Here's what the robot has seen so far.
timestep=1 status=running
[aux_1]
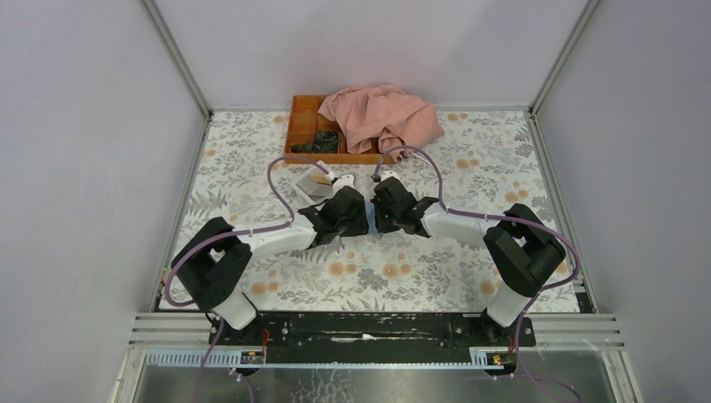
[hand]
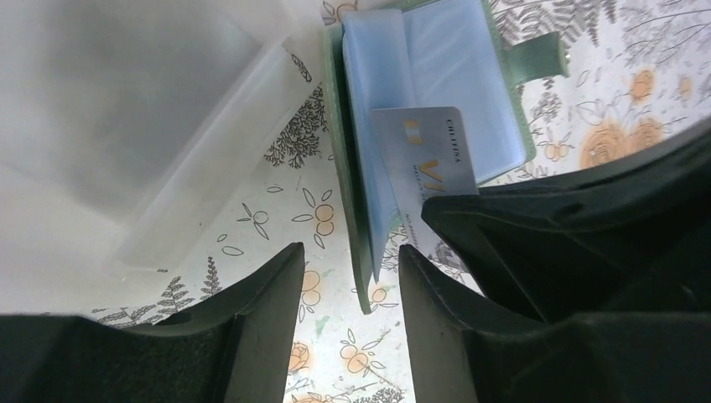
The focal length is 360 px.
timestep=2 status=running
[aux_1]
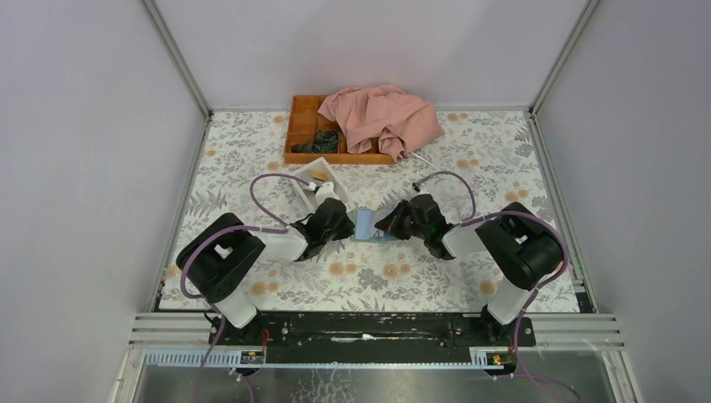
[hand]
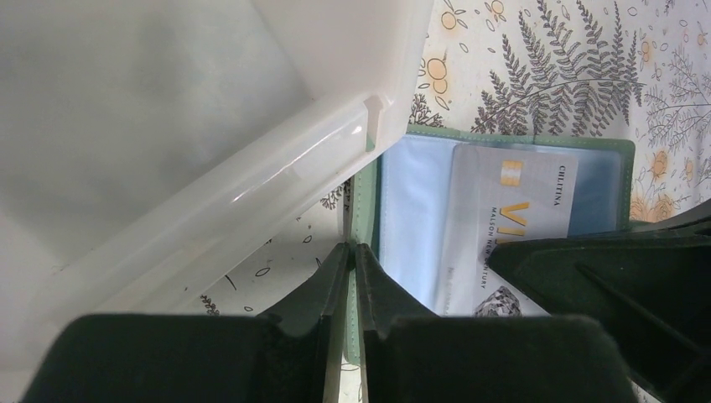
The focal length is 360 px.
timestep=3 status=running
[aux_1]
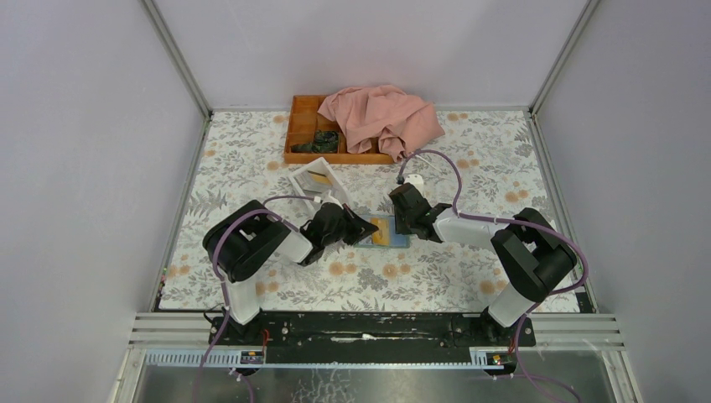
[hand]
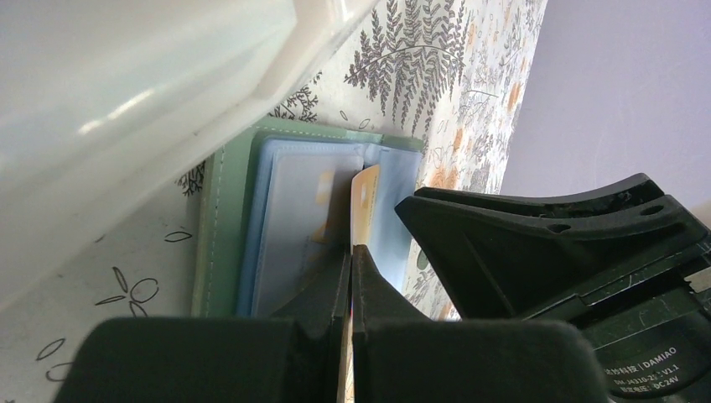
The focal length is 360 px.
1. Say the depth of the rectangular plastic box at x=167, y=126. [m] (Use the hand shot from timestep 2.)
~0.119 metres
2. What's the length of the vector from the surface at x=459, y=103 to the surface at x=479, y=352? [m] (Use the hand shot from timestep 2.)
~0.160 metres
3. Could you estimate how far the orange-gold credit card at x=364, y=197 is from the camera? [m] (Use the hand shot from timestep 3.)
~0.169 metres
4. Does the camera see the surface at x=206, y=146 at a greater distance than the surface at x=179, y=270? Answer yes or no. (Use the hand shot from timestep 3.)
No
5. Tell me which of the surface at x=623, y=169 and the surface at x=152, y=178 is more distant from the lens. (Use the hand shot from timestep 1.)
The surface at x=152, y=178
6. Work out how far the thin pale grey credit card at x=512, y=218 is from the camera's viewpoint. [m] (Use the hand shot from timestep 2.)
~0.167 metres
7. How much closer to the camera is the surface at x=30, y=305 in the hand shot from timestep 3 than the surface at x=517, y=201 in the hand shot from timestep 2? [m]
0.098 metres
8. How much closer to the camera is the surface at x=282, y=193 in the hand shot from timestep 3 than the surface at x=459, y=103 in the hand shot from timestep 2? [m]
0.056 metres
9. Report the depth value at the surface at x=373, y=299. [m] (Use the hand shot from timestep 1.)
~0.203 metres
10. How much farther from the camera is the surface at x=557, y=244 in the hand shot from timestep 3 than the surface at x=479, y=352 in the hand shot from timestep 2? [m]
0.125 metres
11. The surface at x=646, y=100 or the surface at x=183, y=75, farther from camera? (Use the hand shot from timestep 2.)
The surface at x=646, y=100
